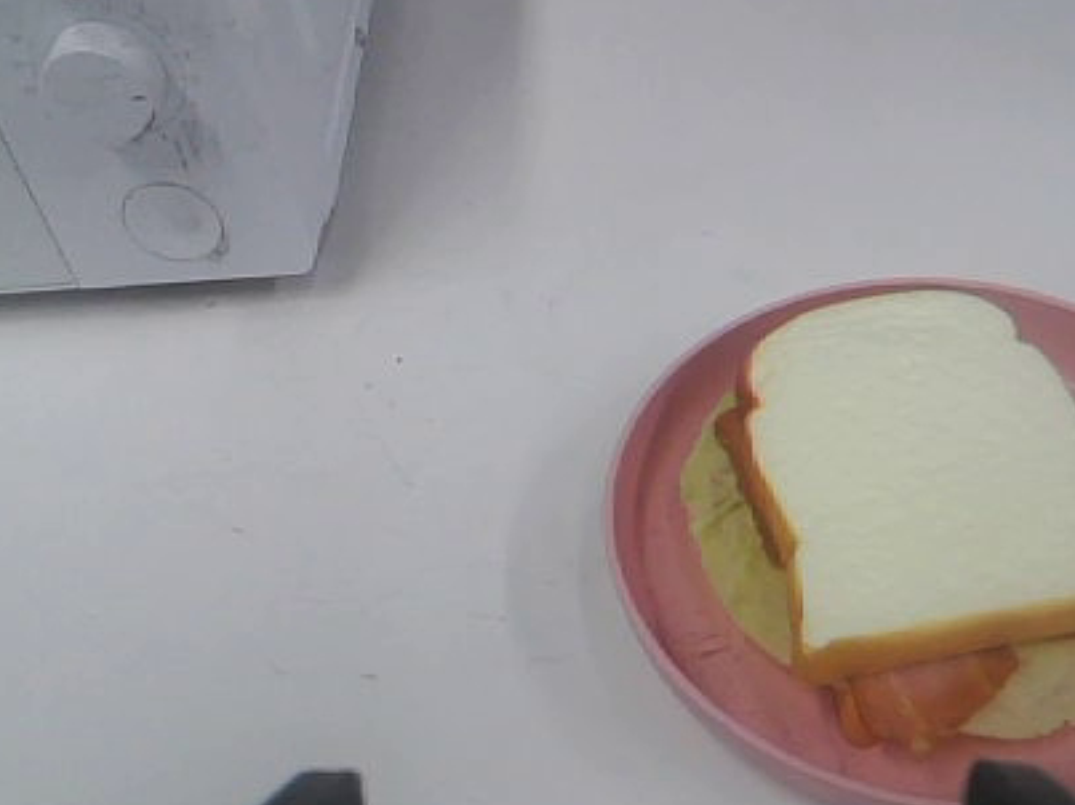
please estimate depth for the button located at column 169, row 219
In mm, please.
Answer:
around 498 millimetres
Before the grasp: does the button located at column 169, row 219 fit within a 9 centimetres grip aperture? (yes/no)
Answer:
yes
